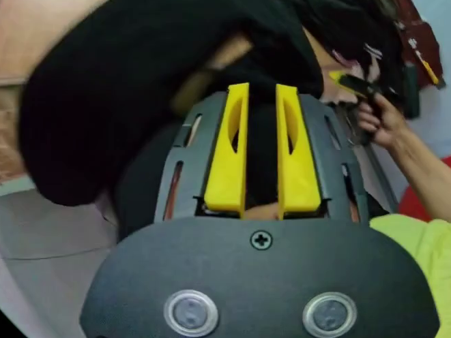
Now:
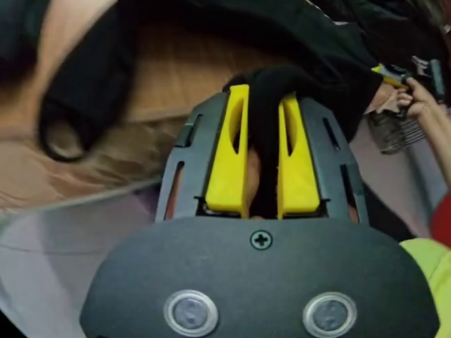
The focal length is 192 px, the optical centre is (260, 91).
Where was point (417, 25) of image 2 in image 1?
[370, 16]
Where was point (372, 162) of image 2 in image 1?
hidden
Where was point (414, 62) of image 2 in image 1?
[367, 51]
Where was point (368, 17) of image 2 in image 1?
[322, 7]
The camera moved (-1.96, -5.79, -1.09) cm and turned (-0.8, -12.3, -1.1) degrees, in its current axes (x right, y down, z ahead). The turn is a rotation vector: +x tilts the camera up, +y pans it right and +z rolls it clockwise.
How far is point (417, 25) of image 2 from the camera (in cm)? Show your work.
Match in image 1: (370, 16)
Lens distortion: too large to triangulate
Estimated depth ≈ 65.4 cm
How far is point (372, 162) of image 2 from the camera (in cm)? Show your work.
Match in image 1: hidden, so can't triangulate
Estimated depth ≈ 135.4 cm
